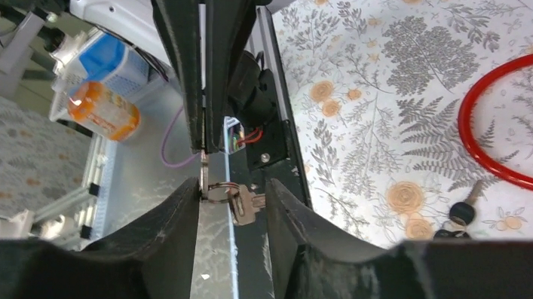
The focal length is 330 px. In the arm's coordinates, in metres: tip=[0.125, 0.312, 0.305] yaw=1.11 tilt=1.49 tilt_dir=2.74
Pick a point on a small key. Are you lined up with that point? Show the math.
Small key: pixel (463, 211)
Going straight down, the gripper lands at: (392, 286)
Error right in the image: about 0.088 m
Error up in the image: about 0.063 m
Image right, in the arm's axes = (cos(yaw), sin(yaw)) = (cos(1.11), sin(1.11)) = (0.445, 0.896)
Image up, in the arm's axes = (-sin(yaw), cos(yaw)) = (-0.896, 0.445)
Move = error right * image right + error up * image up = 0.088 * (0.445, 0.896) + 0.063 * (-0.896, 0.445) = (-0.017, 0.107) m
Goal = tip + move = (0.125, 0.312) + (-0.017, 0.107) = (0.108, 0.419) m
Distance to move = sqrt((-0.017)^2 + 0.107^2) = 0.108 m
Lined up (within 0.02 m)? 0.108 >= 0.02, so no
